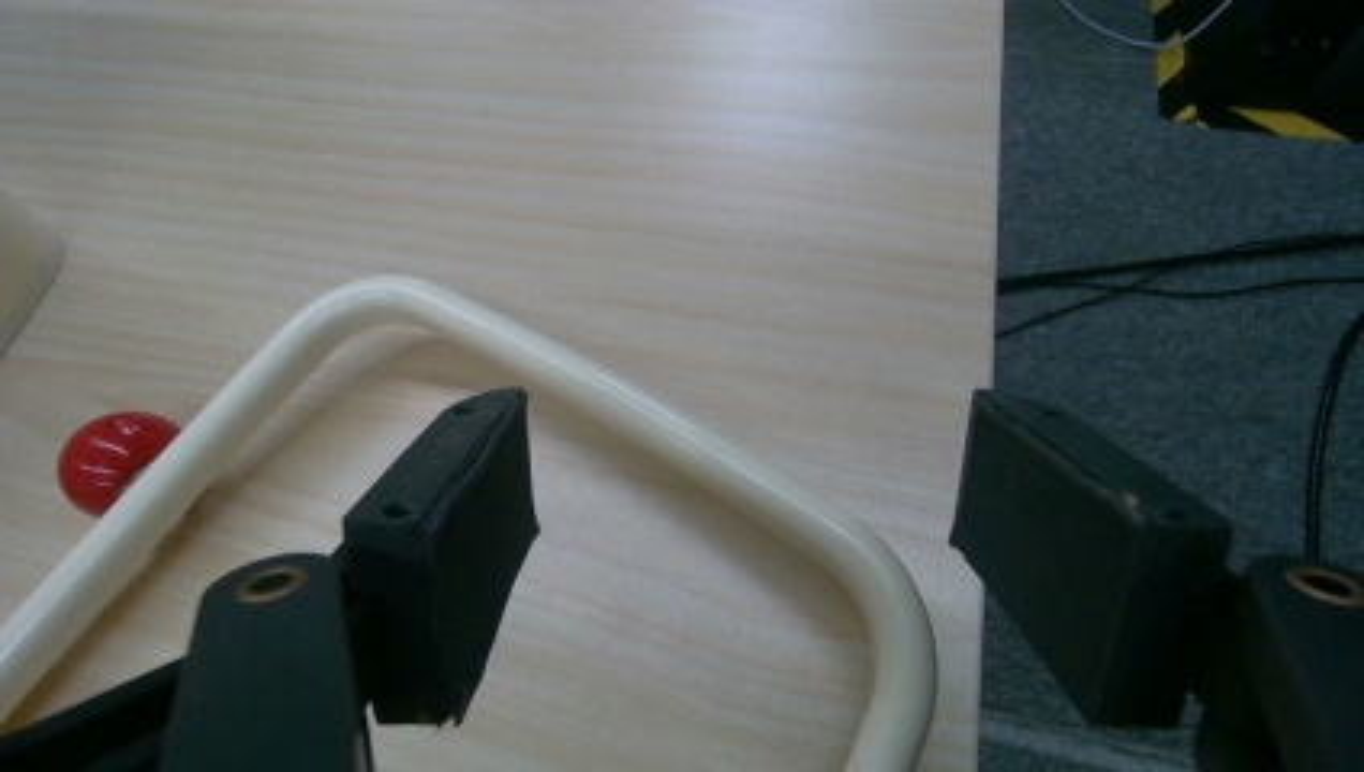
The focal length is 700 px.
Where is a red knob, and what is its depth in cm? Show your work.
Pixel: (110, 448)
Opposite edges: (84, 427), (136, 475)
Size in the image = sqrt((136 - 84)^2 + (475 - 427)^2) = 71 px
True size: about 1.6 cm
Depth = focal length * true size / size in the image = 700 * 1.6 / 71 = 15.8 cm
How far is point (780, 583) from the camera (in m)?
0.148
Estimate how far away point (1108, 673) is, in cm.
7.0
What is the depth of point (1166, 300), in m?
0.915
